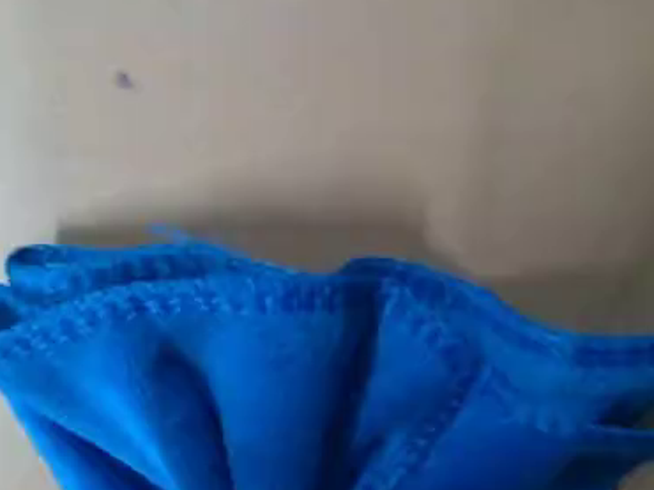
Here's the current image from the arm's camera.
Q1. Give the depth of point column 432, row 91 relative to the camera.
[1] 26 cm
[2] 105 cm
[3] 13 cm
[4] 52 cm
A1. 3

Q2. Say whether point column 253, row 69 is located less than 20 cm from the camera that shot this.
[1] Yes
[2] No
A2. 1

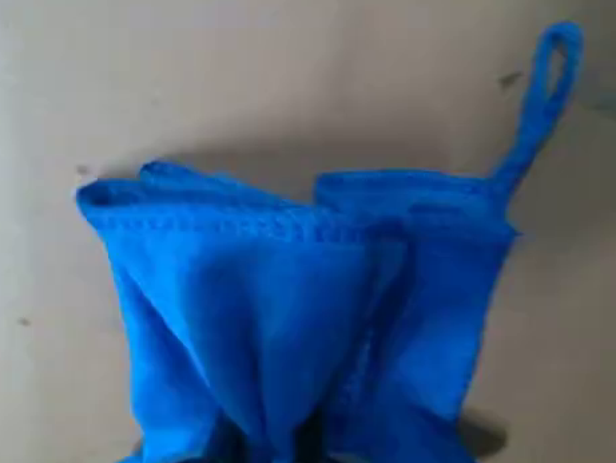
Q3. Give the depth of point column 520, row 268 relative to the camera.
[1] 3 cm
[2] 5 cm
[3] 18 cm
[4] 10 cm
A3. 3

Q4. Say whether point column 181, row 111 is located less than 20 cm from the camera that shot this.
[1] No
[2] Yes
A4. 2

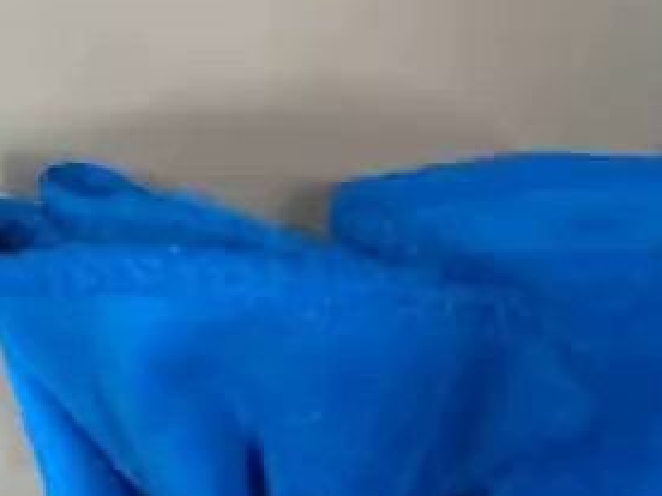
Q5. Give the depth of point column 557, row 190 relative to the camera.
[1] 3 cm
[2] 14 cm
[3] 7 cm
[4] 27 cm
A5. 2

Q6. Say whether point column 200, row 291 is located less than 7 cm from the camera that shot this.
[1] Yes
[2] No
A6. 2

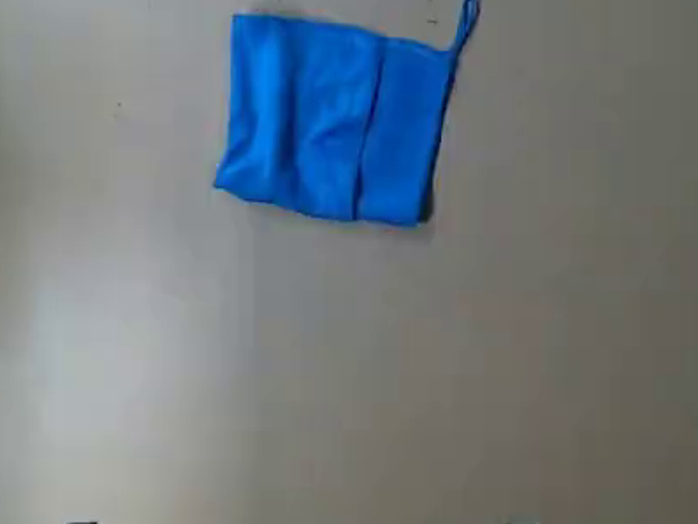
Q7. Give the depth of point column 443, row 487 relative to the camera.
[1] 125 cm
[2] 60 cm
[3] 29 cm
[4] 258 cm
A7. 2

Q8. Say whether point column 185, row 505 is located less than 34 cm from the camera that shot this.
[1] No
[2] Yes
A8. 1

